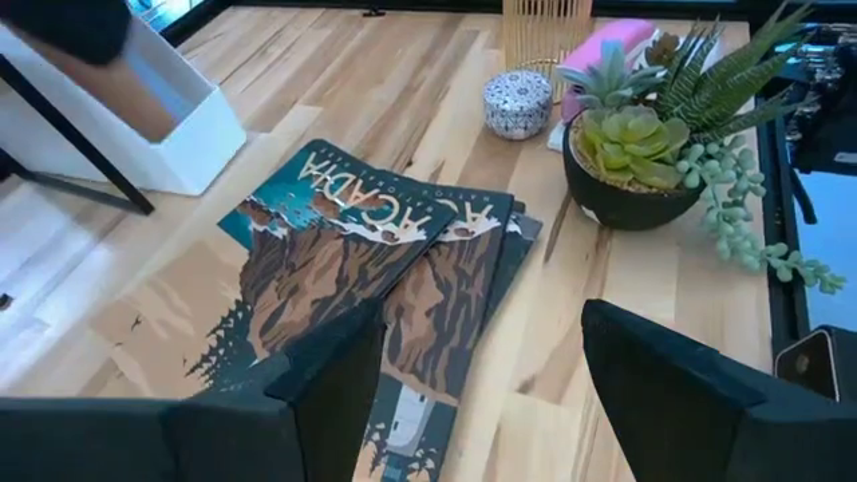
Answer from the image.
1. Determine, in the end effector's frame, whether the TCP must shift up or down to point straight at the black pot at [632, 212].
down
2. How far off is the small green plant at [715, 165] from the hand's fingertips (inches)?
approximately 10.0 in
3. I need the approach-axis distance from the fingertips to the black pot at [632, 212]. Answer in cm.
approximately 19.7 cm
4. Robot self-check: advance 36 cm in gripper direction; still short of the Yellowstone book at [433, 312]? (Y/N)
N
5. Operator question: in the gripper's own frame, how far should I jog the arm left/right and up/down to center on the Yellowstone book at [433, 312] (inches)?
0.4 in left, 3.3 in down
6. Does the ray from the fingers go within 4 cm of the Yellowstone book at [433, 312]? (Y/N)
N
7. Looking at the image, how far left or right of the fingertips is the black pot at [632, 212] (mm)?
130 mm right
